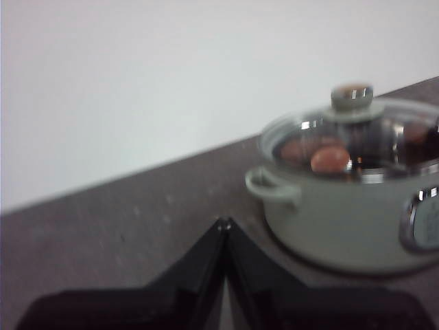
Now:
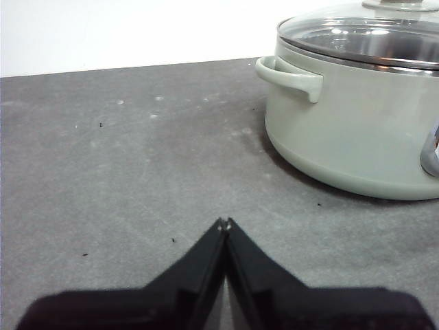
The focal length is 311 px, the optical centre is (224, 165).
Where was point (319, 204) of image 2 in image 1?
hidden
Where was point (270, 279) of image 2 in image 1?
on the gripper
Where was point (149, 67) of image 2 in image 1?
[156, 167]
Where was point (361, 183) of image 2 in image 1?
[357, 267]
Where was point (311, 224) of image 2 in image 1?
hidden
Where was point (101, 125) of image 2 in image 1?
[123, 239]
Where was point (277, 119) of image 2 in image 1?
[273, 217]
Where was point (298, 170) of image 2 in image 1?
[302, 257]
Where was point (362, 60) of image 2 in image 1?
[328, 175]
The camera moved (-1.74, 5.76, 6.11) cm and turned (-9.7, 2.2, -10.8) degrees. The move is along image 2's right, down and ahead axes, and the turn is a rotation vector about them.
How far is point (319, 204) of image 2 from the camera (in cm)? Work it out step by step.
Same point in image 1: hidden, so can't triangulate
Estimated depth ≈ 31.1 cm
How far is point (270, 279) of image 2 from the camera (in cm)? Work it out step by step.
Same point in image 1: it moves with the camera, so can't triangulate
Estimated depth ≈ 8.2 cm
